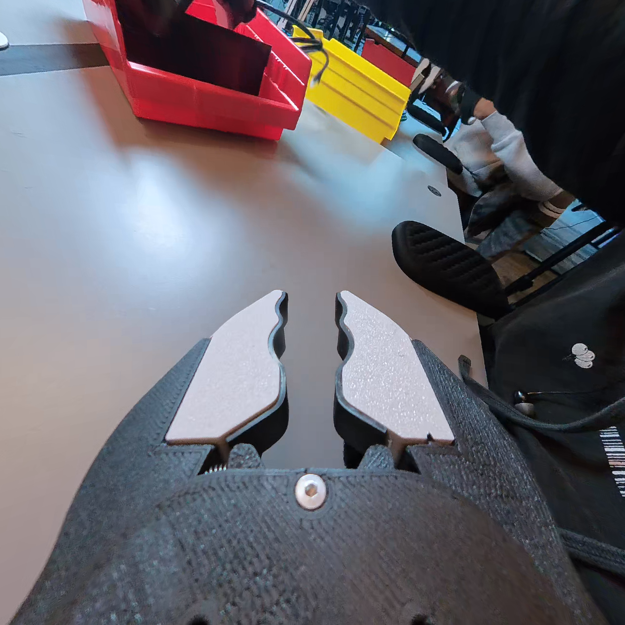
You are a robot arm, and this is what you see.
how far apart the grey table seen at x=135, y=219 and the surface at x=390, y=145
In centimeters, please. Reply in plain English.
The vector from the grey table seen at x=135, y=219 to the surface at x=390, y=145 has a length of 68 cm.
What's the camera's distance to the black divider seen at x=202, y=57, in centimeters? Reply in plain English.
The black divider seen at x=202, y=57 has a depth from the camera of 33 cm.
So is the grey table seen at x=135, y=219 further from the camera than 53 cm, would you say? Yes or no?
No
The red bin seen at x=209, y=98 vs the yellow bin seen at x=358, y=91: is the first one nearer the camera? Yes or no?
Yes
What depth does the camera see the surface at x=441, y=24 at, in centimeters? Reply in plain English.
From where the picture was taken, the surface at x=441, y=24 is about 26 cm away.
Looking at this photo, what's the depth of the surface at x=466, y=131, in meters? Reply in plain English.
The surface at x=466, y=131 appears at a camera distance of 0.86 m.
